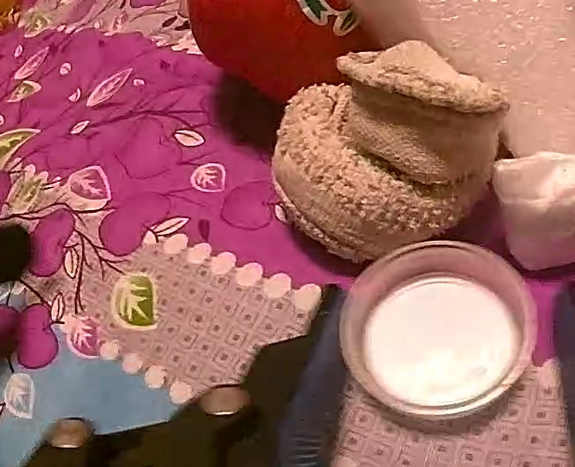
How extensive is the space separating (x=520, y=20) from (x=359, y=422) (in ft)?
0.320

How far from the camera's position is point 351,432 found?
0.112m

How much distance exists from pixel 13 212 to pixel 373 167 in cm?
13.5

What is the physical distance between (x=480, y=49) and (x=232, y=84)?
10.1 centimetres

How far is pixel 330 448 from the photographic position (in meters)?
0.111

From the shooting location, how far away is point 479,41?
0.365ft

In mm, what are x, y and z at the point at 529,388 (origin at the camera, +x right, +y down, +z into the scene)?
(49, 35, 104)

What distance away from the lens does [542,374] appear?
0.344ft

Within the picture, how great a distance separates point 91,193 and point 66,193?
1.2 centimetres

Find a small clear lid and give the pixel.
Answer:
[437,341]

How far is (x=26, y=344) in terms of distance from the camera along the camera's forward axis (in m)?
0.148

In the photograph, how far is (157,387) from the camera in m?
0.131

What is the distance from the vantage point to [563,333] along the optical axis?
10.2 cm

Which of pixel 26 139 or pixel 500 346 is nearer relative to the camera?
pixel 500 346

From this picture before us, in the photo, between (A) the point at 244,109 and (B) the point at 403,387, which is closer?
(B) the point at 403,387

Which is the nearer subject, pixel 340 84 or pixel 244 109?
pixel 340 84

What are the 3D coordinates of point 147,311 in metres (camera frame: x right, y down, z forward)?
(-0.039, 0.021, 0.144)

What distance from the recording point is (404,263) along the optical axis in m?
0.122
